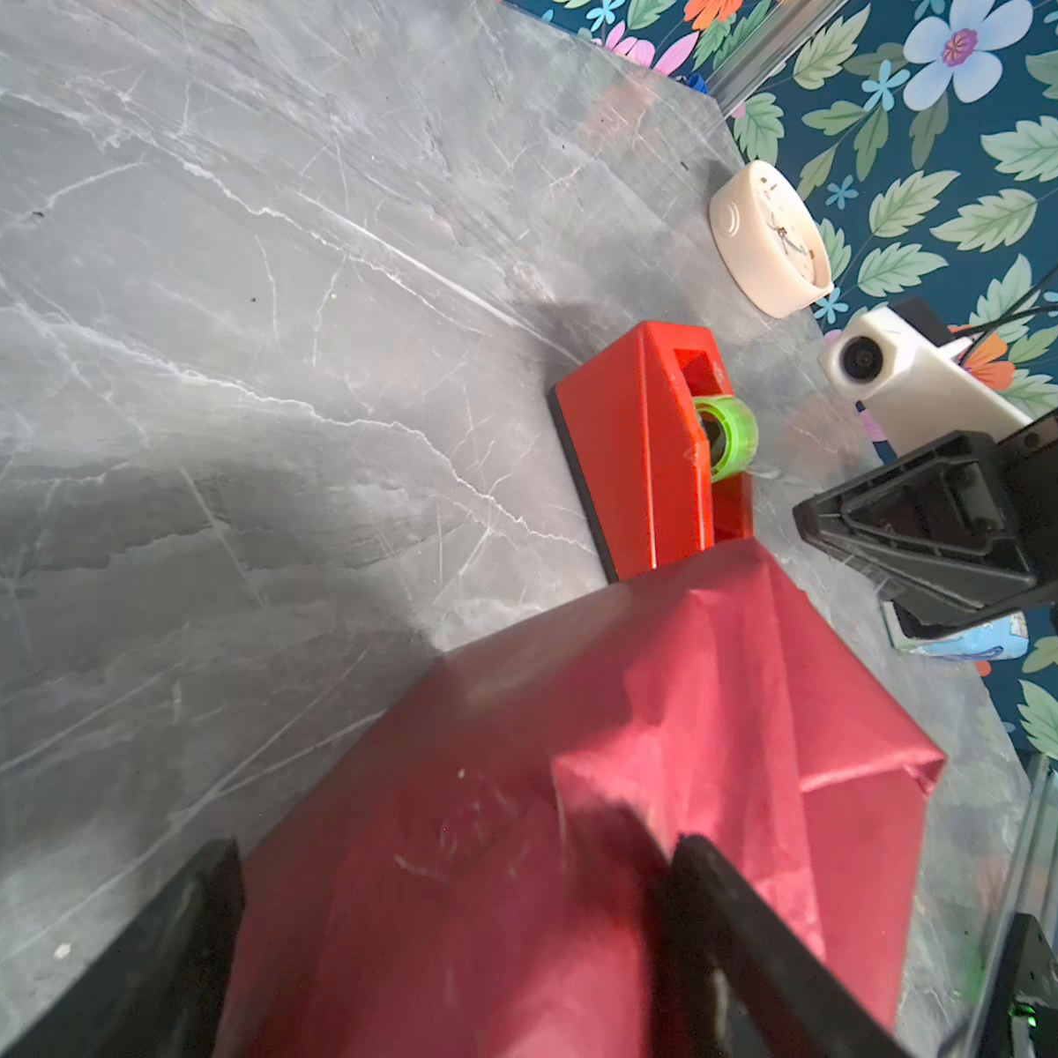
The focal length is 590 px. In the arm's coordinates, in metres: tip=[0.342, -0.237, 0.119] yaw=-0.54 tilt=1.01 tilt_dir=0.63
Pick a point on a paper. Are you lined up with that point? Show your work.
Paper: at (471, 825)
Where the gripper would land if it went straight down: (453, 875)
Gap right in the picture ≈ 0.000 m
Gap up in the picture ≈ 0.007 m
Picture right, in the arm's axes = (cos(yaw), sin(yaw)) = (cos(-0.54), sin(-0.54)) = (0.858, -0.514)
Picture up, in the arm's axes = (-sin(yaw), cos(yaw)) = (0.514, 0.858)
Move = gap right · picture right + gap up · picture up = 0.000 · (0.858, -0.514) + 0.007 · (0.514, 0.858) = (0.004, 0.006) m
Target = tip + move = (0.342, -0.237) + (0.004, 0.006) = (0.346, -0.231) m
Length of the move = √(0.004² + 0.006²) = 0.007 m
Lined up (within 0.02 m)? 0.007 < 0.02, so yes
